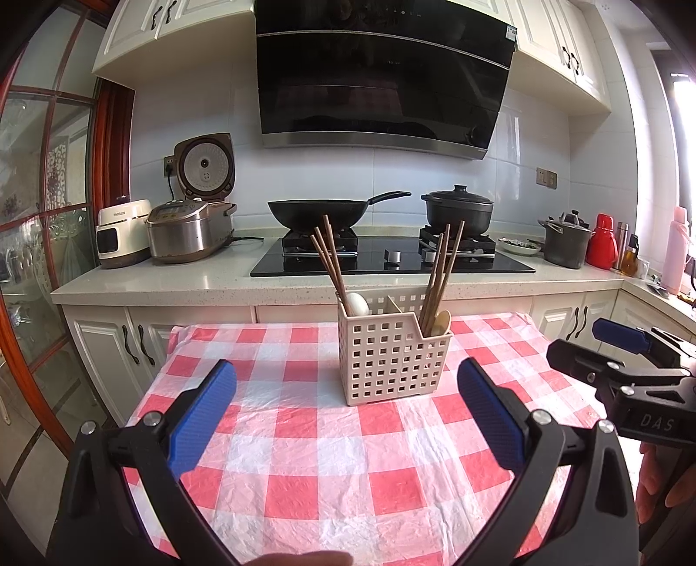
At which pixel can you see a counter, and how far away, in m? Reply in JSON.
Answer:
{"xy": [174, 283], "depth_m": 0.567}

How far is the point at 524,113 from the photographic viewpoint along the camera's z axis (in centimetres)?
95.7

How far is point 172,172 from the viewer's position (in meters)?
0.925

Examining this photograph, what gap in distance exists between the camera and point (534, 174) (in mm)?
1079

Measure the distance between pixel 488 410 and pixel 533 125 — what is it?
158.8 cm

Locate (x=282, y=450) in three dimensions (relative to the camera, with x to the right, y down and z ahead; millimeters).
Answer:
(-79, 203, 281)

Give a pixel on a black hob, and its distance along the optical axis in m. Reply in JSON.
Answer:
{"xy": [392, 261], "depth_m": 0.665}

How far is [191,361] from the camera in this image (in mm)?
435

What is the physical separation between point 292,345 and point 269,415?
0.187 m

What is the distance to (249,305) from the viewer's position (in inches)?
22.16

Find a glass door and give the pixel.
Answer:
(44, 218)

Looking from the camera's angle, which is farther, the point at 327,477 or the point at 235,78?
the point at 235,78

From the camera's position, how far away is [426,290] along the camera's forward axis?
0.396m

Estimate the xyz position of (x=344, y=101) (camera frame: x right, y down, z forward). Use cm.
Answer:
(-0.9, -64.5, 77.5)

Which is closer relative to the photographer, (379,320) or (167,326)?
(379,320)

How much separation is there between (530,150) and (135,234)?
1.813 m

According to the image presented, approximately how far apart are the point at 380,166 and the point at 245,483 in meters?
1.110

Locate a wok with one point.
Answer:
(322, 211)

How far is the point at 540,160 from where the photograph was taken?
1052 mm

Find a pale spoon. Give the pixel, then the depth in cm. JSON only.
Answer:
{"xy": [442, 322], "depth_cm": 34.7}

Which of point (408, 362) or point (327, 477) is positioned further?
point (408, 362)

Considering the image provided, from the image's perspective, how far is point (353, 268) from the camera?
0.651 m

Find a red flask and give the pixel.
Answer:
(603, 240)
